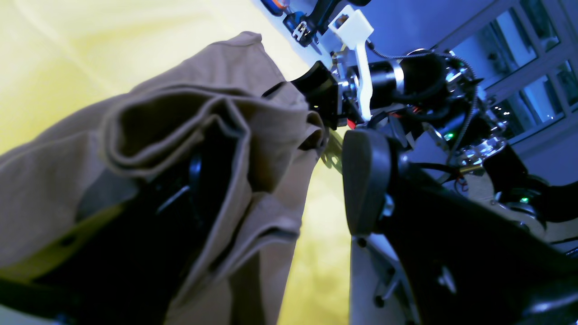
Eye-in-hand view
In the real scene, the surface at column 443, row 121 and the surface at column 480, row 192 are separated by 11.5 cm, point to point.
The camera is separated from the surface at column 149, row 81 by 18.7 cm.
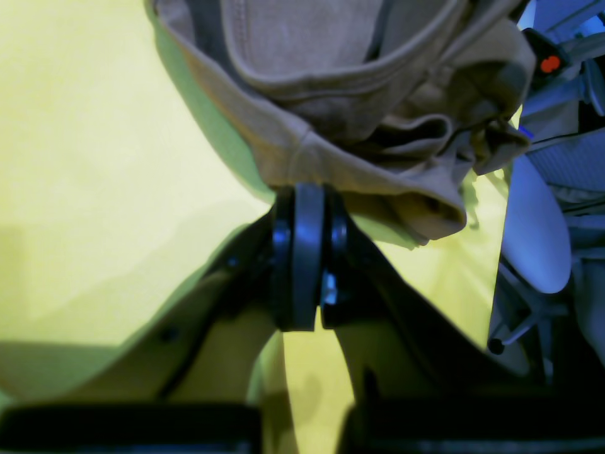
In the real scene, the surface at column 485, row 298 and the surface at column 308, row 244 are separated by 18.3 cm, point to point.
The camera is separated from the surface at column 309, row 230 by 9.4 cm.
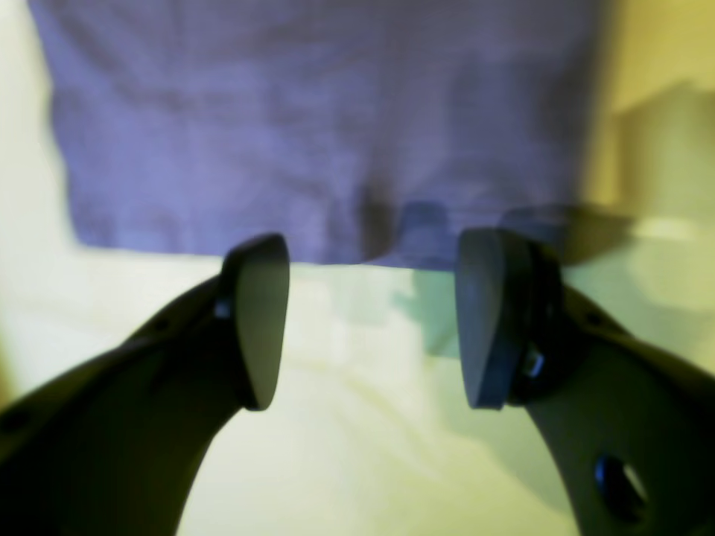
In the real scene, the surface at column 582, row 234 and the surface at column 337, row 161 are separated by 10.4 cm, point to point.
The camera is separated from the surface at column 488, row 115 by 14.8 cm.
